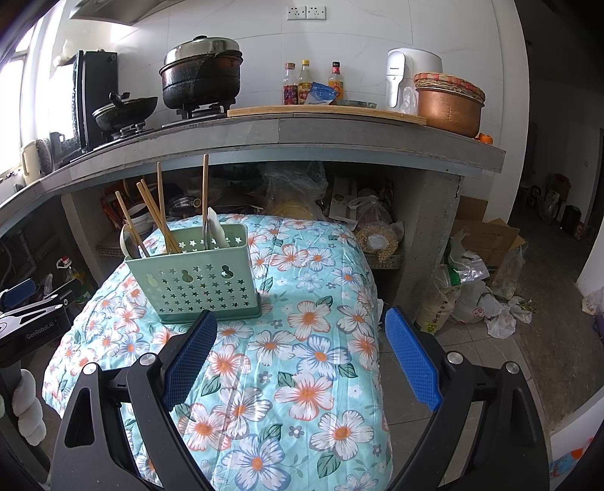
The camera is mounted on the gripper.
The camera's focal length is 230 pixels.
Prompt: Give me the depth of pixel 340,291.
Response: around 0.397 m

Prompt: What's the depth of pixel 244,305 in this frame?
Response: around 0.354 m

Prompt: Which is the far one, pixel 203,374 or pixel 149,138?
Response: pixel 149,138

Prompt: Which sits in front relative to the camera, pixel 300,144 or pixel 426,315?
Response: pixel 300,144

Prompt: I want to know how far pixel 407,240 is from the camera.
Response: around 0.689 m

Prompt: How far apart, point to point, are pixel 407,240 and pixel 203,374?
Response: around 0.668 m

